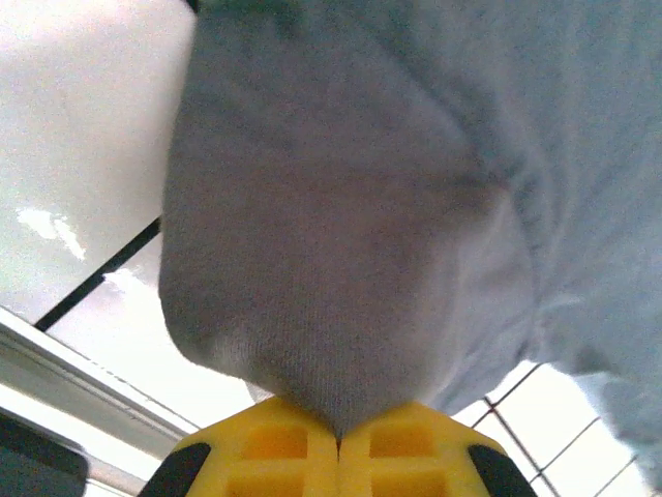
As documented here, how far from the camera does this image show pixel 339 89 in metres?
0.128

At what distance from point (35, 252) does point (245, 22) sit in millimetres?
88

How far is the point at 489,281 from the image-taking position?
17.7cm

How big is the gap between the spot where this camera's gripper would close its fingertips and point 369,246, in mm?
39

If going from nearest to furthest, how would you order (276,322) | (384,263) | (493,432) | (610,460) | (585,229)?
(276,322)
(384,263)
(585,229)
(493,432)
(610,460)

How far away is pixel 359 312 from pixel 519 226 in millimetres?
124

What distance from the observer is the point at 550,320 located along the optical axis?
215 mm

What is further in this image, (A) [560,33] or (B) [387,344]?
(A) [560,33]

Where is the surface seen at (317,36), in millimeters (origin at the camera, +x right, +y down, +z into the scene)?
(-4, -63, 120)

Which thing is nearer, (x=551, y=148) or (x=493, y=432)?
(x=551, y=148)

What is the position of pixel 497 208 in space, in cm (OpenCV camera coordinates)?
(6.5, -1.6, 15.7)

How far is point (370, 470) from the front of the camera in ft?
0.190

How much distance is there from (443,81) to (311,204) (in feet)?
0.229

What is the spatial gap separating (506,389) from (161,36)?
0.761 feet

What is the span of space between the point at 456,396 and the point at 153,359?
0.141 meters

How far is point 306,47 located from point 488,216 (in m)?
0.088

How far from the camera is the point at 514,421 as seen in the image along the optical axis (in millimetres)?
245

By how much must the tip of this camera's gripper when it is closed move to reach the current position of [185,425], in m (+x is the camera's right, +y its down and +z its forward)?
(-0.057, 0.033, 0.064)

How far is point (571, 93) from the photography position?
0.168 meters

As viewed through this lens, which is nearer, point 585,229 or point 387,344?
point 387,344

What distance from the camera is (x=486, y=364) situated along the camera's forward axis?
20.1 cm

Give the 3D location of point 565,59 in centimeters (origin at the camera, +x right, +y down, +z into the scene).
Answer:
(9.3, -7.6, 16.0)

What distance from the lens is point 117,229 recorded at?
0.400 feet

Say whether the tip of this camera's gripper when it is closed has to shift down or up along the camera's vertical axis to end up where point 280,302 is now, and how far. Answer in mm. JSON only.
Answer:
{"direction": "up", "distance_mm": 24}

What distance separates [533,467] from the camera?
0.275 m

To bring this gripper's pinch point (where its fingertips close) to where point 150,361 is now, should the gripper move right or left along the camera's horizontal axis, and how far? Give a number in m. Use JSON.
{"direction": "left", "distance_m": 0.064}

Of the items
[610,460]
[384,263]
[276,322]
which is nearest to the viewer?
[276,322]
